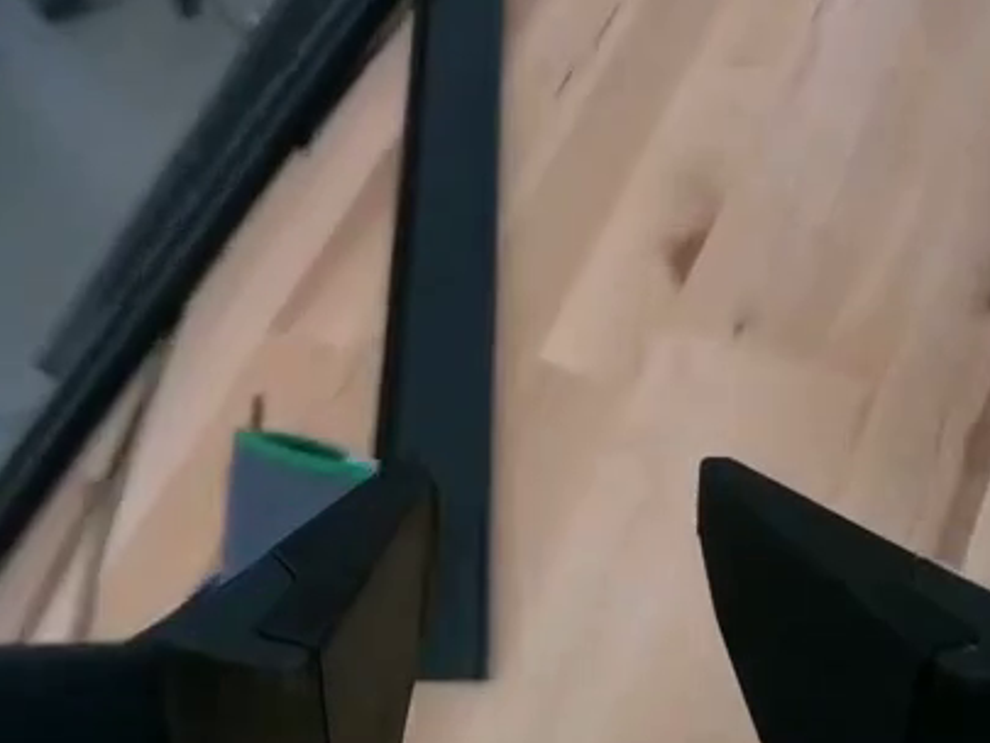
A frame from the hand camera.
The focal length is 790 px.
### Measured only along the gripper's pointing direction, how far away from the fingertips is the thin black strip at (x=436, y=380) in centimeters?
23.0 centimetres

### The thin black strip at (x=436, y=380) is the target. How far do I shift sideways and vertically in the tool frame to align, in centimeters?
3.9 centimetres to the left, 7.1 centimetres down

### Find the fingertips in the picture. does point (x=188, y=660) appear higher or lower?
lower

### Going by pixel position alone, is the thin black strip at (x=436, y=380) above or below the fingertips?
above

